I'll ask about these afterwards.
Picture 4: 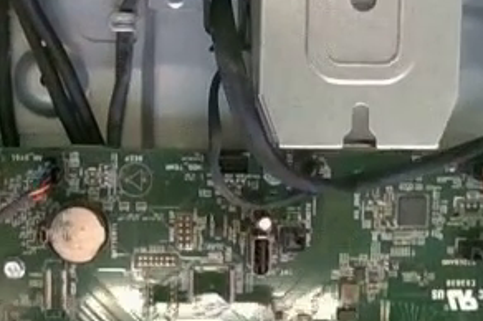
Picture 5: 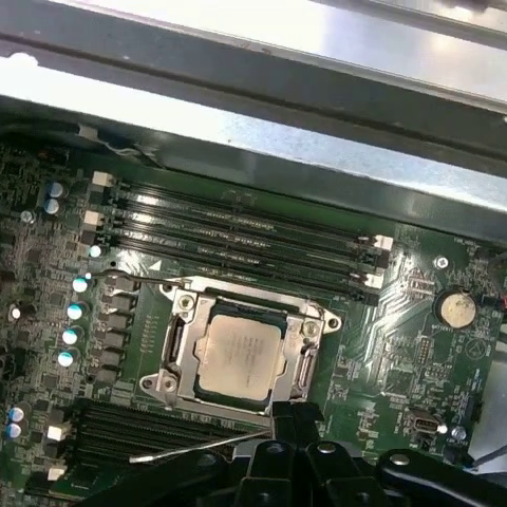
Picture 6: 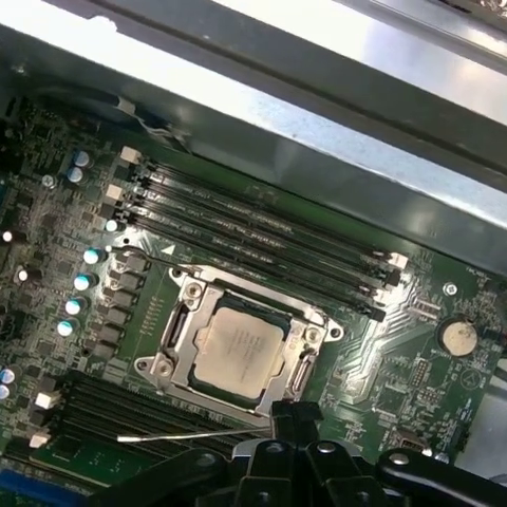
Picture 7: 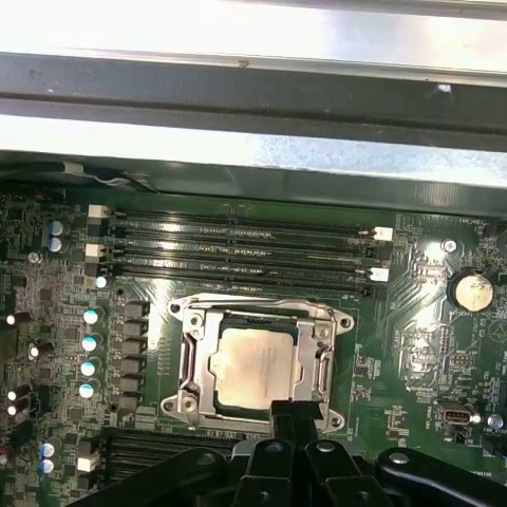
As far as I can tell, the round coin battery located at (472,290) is 8.9 inches from the camera.
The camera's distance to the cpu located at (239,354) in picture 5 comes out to 9.1 inches.
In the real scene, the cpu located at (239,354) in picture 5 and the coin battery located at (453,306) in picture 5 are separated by 4.9 inches, point to point.
